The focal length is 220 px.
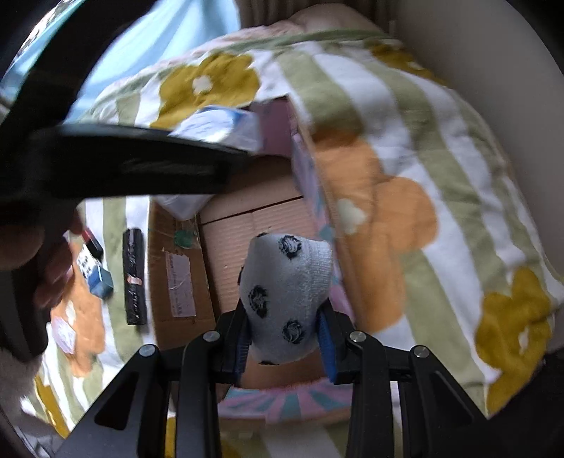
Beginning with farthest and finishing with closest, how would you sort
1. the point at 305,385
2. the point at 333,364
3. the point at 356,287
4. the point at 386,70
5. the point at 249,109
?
1. the point at 386,70
2. the point at 249,109
3. the point at 305,385
4. the point at 356,287
5. the point at 333,364

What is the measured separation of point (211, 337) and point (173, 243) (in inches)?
6.34

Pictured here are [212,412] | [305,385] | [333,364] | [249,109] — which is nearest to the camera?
[212,412]

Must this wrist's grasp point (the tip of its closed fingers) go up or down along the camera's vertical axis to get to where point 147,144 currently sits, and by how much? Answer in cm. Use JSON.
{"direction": "up", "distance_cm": 6.2}

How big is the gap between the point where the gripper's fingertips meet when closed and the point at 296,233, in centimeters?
13.5

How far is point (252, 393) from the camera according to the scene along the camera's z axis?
0.603 ft

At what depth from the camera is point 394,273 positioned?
229mm

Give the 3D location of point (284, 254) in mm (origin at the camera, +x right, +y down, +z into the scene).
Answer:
(1, 6, 95)

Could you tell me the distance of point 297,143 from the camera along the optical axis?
19.7 centimetres

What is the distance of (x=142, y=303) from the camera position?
0.25m

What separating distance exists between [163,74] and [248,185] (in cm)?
43.4

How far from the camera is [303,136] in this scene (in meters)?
0.18

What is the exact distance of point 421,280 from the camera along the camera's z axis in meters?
0.22

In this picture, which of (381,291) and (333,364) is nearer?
(333,364)

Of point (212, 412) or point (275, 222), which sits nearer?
point (212, 412)

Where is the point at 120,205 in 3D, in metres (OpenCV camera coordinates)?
(-0.294, -0.062, 0.307)

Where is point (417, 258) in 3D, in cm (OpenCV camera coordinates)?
(16.9, 2.3, 23.0)

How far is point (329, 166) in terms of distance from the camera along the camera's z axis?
0.913 feet

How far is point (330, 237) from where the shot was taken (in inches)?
6.45

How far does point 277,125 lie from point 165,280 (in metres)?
0.22

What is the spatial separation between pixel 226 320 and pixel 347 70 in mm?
394

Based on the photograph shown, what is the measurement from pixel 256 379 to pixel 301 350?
0.16 metres

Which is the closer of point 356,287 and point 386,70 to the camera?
point 356,287

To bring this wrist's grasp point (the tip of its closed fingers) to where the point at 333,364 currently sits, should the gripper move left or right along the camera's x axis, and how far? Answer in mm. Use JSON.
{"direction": "right", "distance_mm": 17}

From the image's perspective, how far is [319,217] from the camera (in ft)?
0.64

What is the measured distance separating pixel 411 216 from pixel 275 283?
9.47 inches

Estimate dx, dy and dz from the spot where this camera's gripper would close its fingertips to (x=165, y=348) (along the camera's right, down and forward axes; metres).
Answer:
(-0.101, 0.057, 0.019)
